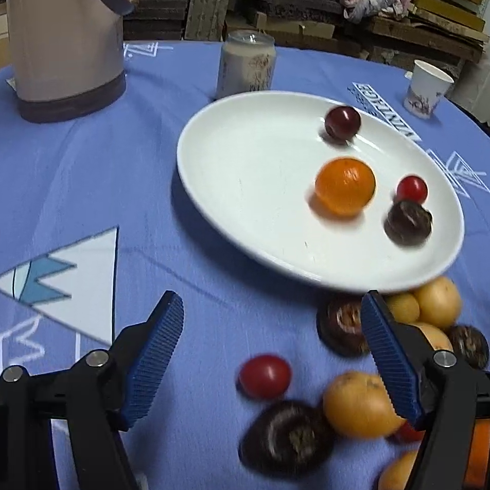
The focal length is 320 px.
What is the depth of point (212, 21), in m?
1.133
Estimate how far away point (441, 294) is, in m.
0.191
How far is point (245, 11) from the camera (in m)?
1.290
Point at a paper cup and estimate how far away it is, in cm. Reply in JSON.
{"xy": [430, 85], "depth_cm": 43.3}
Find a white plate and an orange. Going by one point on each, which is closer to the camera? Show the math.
White plate: at (252, 155), depth ≈ 29.3 cm
Orange: at (344, 185), depth ≈ 23.1 cm
Depths: 23.1 < 29.3
Closer: orange
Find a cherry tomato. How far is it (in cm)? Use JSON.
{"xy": [413, 187], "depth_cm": 26.6}
